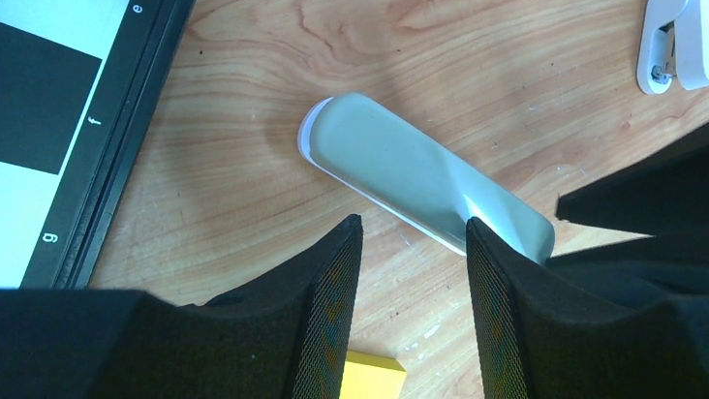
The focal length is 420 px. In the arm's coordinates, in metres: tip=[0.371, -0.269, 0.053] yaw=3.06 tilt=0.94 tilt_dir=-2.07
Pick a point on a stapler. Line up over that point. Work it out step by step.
Stapler: pixel (422, 171)
Spot straight below the gripper: (412, 223)
Offset right in the image ≈ 0.003 m
Offset up in the image ≈ 0.018 m
Image right, in the arm's axes = (cos(yaw), sin(yaw)) = (cos(3.06), sin(3.06)) = (-0.997, 0.082)
Image up, in the arm's axes = (-sin(yaw), cos(yaw)) = (-0.082, -0.997)
Move = offset right * image right + offset up * image up = 0.003 * (-0.997, 0.082) + 0.018 * (-0.082, -0.997) = (-0.004, -0.018) m
Target = tip + move = (0.371, -0.269) + (-0.004, -0.018) = (0.367, -0.287) m
Length of the move = sqrt((-0.004)^2 + (-0.018)^2) = 0.018 m
Lined up already (within 0.02 m)? 0.018 < 0.02, so yes
